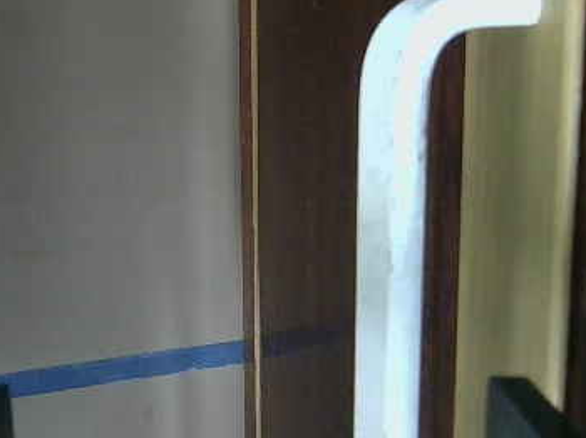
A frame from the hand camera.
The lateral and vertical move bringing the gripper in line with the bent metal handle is 2.8 centimeters to the right and 7.3 centimeters up.
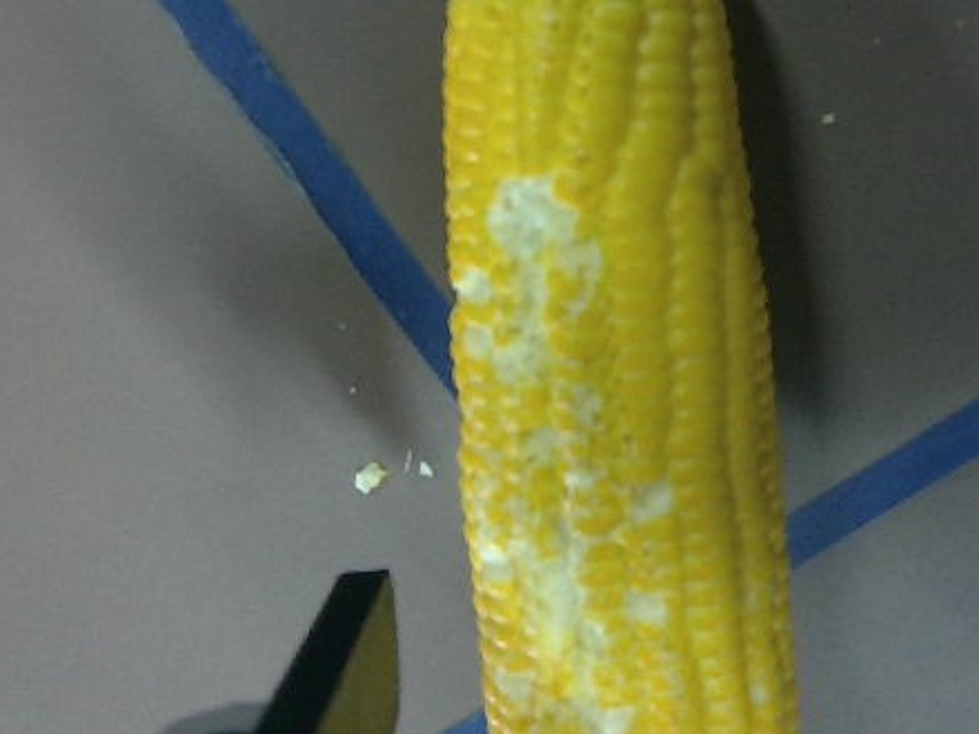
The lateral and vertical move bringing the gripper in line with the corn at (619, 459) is 1.3 centimeters to the left and 2.6 centimeters up.
